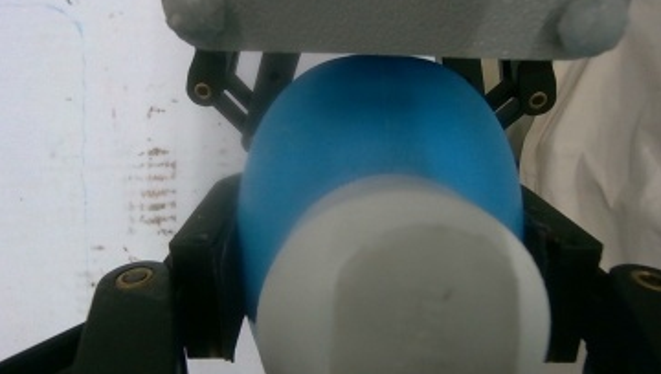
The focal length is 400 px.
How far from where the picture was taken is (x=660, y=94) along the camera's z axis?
34.8 centimetres

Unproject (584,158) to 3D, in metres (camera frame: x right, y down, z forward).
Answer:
(0.250, -0.028, 0.390)

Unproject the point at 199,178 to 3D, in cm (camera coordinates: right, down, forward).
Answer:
(-10.6, -0.7, 32.1)

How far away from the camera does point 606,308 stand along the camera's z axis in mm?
70

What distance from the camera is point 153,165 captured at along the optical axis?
0.320 meters

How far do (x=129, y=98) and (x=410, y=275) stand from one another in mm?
323

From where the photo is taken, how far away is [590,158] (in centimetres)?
38.7

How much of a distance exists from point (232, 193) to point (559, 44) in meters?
0.072

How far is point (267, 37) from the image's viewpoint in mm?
62

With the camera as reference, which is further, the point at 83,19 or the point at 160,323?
the point at 83,19

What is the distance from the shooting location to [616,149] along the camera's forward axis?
0.373 metres

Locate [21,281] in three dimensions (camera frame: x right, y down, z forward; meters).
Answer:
(-0.258, 0.079, 0.328)

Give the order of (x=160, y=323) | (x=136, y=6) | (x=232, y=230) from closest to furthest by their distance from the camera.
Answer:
(x=160, y=323)
(x=232, y=230)
(x=136, y=6)

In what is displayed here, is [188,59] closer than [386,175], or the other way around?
[386,175]

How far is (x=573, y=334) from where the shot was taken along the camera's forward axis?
0.078 meters

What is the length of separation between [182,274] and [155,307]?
0.035ft

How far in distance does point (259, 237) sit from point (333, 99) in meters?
0.030

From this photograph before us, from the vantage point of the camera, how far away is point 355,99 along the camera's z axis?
0.251 ft

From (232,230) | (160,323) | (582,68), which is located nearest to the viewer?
(160,323)

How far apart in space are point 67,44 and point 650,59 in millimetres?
508

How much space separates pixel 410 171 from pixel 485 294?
23 millimetres

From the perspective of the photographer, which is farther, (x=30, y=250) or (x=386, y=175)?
(x=30, y=250)

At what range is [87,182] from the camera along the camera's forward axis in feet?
1.053
